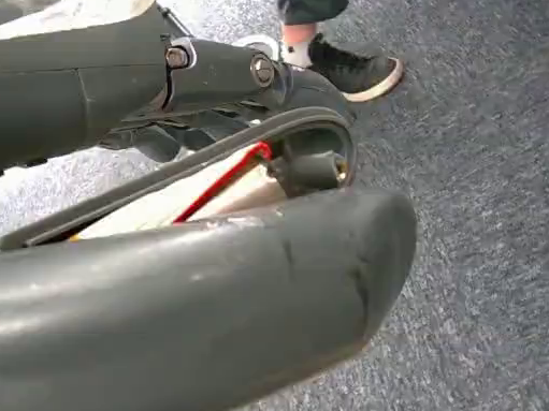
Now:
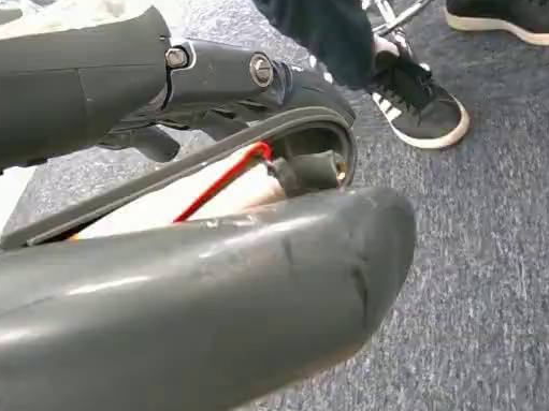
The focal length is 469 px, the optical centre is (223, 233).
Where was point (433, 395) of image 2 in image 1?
[368, 405]
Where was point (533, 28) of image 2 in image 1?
[349, 90]
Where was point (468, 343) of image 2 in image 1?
[382, 350]
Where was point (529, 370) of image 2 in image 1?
[433, 355]
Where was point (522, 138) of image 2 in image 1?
[369, 173]
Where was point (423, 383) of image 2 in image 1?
[357, 398]
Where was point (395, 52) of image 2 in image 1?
hidden
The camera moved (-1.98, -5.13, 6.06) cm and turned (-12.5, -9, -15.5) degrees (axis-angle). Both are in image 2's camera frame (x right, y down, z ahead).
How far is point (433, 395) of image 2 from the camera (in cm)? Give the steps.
Match in image 1: (368, 405)
Lens distortion: small
Without the rotation = (368, 405) rotated by (12.5, 9, 15.5) degrees = (402, 344)
Shift in y = 344 - 395 = -51 px
Pixels from centre = 344 - 233 = 111 px
Depth = (focal length × move down - pixels from centre × move ahead) / shift = (469 × (-5.13) - 111 × 6.06) / (-51) = (-2405.97 - 672.66) / (-51) = -3078.63 / (-51) = 60.4 cm
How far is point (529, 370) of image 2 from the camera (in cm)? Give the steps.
Match in image 1: (433, 355)
Lens distortion: small
Without the rotation = (433, 355) rotated by (12.5, 9, 15.5) degrees = (486, 319)
Shift in y = 319 - 370 = -51 px
Pixels from centre = 319 - 233 = 86 px
Depth = (focal length × move down - pixels from centre × move ahead) / shift = (469 × (-5.13) - 86 × 6.06) / (-51) = (-2405.97 - 521.16) / (-51) = -2927.13 / (-51) = 57.4 cm
